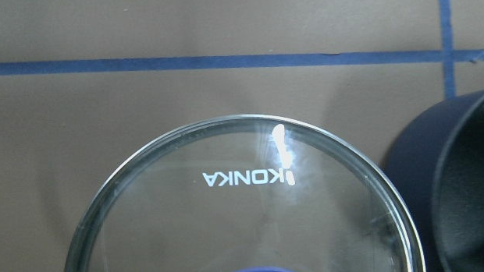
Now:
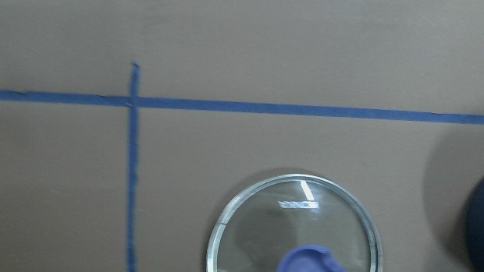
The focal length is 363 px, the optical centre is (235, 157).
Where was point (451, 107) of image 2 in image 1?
[349, 45]
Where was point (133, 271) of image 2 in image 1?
out of view
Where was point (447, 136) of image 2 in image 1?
[347, 82]
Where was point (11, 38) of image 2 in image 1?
out of view
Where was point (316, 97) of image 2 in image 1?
[169, 46]
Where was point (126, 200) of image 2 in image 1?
out of view
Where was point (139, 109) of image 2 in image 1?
out of view
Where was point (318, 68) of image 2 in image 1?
[168, 10]
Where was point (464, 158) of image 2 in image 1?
[372, 108]
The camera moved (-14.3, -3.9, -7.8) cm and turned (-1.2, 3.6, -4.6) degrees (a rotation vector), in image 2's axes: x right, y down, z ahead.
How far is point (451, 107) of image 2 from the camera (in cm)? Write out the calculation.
In image 1: (349, 45)
Lens distortion: small
With the camera's turn undone = (349, 45) rotated by (1.2, -3.6, 4.6) degrees = (334, 47)
Shift in x = 334 − 451 = -117 px
Pixels from centre = 334 − 235 = 99 px
Depth = (focal length × move right − pixels from centre × move ahead) / shift = (363 × (-14.3) − 99 × (-7.8)) / (-117) = (-5190.9 − (-772.2)) / (-117) = -4418.7 / (-117) = 37.8 cm
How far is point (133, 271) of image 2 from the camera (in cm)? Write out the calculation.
In image 1: out of view, so can't triangulate
Estimated depth ≈ 34.7 cm
